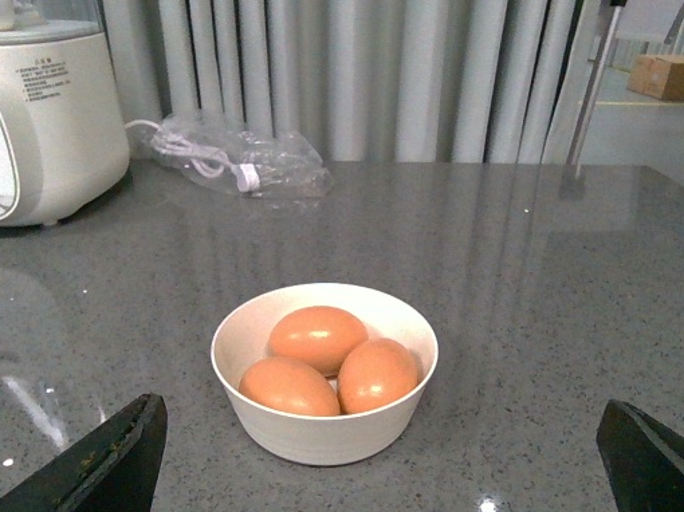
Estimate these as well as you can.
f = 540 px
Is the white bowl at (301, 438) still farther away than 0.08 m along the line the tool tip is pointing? yes
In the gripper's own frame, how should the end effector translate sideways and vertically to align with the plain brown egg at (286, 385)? left: 0.030 m; down: 0.098 m
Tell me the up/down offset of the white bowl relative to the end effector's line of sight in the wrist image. down: 0.112 m
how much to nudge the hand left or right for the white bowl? left: 0.022 m
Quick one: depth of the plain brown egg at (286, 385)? 0.259 m
